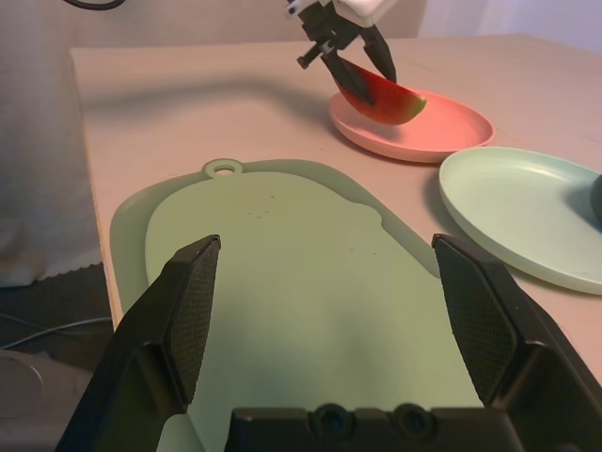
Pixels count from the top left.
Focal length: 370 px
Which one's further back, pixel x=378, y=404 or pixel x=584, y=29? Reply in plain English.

Looking at pixel x=378, y=404 and pixel x=584, y=29, the one further back is pixel x=584, y=29.

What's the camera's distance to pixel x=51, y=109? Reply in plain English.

Pixel x=51, y=109 lies at roughly 85.8 cm from the camera.

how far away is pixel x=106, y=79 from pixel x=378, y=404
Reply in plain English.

The real-world distance between pixel x=378, y=404 and pixel x=106, y=79 is approximately 53.1 cm.

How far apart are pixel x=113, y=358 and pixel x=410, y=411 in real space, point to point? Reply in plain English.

Pixel x=113, y=358 and pixel x=410, y=411 are 5.8 cm apart.

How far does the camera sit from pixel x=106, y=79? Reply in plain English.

The distance between the lens and pixel x=106, y=79 is 51.0 cm.

